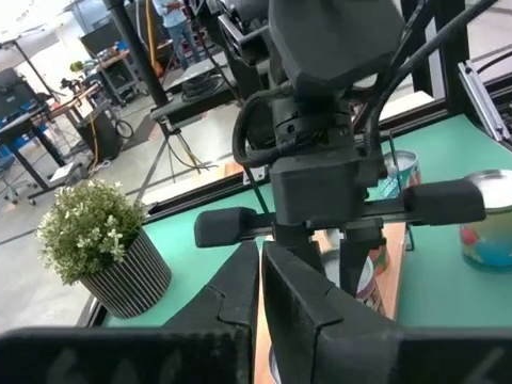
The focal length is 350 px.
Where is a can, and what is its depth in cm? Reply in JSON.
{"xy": [494, 238], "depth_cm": 36.1}
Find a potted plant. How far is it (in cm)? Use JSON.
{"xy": [100, 252], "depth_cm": 51.3}
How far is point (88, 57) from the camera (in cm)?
499.9
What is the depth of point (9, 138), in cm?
380.6
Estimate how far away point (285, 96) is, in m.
0.218
